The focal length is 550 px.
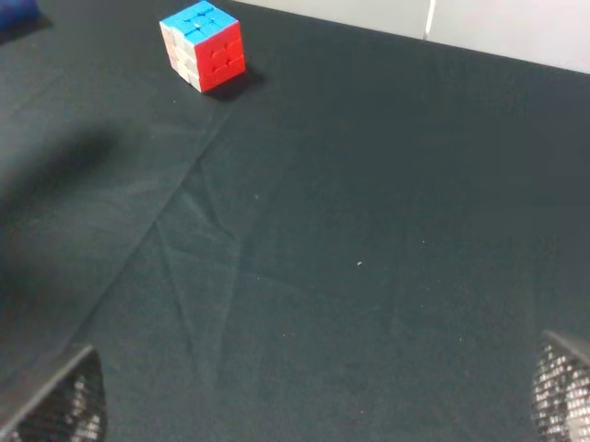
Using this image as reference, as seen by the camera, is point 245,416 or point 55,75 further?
point 55,75

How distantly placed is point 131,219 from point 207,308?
0.114 meters

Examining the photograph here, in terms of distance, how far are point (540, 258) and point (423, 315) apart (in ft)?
0.372

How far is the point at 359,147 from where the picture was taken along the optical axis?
52.7cm

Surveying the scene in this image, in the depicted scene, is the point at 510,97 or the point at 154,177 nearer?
the point at 154,177

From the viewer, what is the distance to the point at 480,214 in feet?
1.552

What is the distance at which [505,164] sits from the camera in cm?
51.2

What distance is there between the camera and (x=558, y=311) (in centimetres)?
41.2

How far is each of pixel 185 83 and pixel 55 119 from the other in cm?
13.4

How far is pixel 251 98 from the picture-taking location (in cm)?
57.4

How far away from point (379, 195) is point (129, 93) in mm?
286

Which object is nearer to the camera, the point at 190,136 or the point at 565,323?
the point at 565,323

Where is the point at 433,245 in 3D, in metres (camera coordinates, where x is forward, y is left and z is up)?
(0.452, -0.114, -0.017)

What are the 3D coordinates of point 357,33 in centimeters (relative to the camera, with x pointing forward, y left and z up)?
(64.3, -7.4, 22.0)

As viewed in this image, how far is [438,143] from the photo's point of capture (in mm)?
530

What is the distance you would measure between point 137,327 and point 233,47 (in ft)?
0.980

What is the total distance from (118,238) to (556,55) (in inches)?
18.79

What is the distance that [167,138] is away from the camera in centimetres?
53.6

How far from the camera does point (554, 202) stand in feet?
1.583

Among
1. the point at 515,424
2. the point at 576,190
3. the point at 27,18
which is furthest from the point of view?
the point at 27,18

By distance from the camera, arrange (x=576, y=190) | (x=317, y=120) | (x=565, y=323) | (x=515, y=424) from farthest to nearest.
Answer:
1. (x=317, y=120)
2. (x=576, y=190)
3. (x=565, y=323)
4. (x=515, y=424)

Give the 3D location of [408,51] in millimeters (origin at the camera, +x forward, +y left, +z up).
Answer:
(623, -129, 193)

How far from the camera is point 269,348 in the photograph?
0.392m
